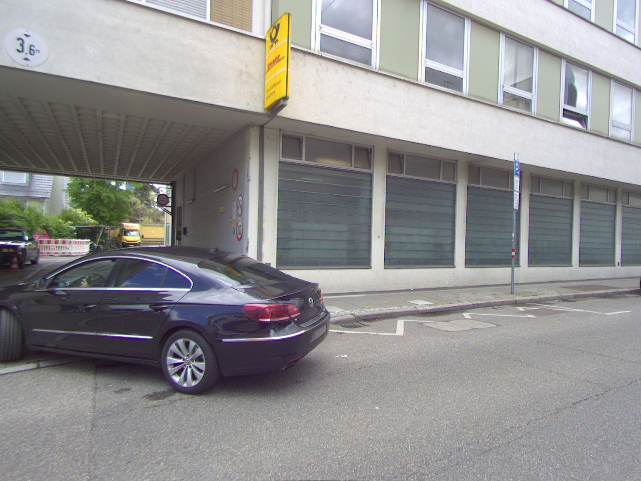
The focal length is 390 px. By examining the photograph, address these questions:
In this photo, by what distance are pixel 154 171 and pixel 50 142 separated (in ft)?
18.4

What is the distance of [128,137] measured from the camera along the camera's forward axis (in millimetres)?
11790

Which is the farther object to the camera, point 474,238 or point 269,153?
point 474,238

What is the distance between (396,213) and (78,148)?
10694 millimetres

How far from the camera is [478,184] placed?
13575mm

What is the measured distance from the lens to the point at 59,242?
25.9 meters

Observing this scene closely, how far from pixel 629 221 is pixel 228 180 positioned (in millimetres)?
18962

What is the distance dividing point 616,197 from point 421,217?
1185cm

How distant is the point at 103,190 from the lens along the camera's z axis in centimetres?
4036

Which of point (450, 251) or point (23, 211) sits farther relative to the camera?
point (23, 211)

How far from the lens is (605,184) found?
17.7 meters

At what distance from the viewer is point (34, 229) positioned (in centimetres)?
2461

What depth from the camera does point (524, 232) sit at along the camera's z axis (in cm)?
1474

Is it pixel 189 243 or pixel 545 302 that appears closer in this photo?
pixel 545 302

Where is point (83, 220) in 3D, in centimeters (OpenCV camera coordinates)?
(-2085, -168, 3492)

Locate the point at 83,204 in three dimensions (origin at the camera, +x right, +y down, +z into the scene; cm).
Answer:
(-2458, -355, 4118)

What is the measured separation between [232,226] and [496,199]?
9.51 m

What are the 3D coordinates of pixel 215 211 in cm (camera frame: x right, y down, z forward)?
(-329, -86, 1237)

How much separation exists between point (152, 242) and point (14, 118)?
45.7 metres

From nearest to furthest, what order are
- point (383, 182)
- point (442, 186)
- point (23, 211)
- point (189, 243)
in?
point (383, 182) < point (442, 186) < point (189, 243) < point (23, 211)

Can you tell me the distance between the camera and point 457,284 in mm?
12530

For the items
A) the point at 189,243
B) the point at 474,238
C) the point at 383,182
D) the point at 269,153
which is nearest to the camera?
the point at 269,153

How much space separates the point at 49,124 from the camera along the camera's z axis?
10425 millimetres
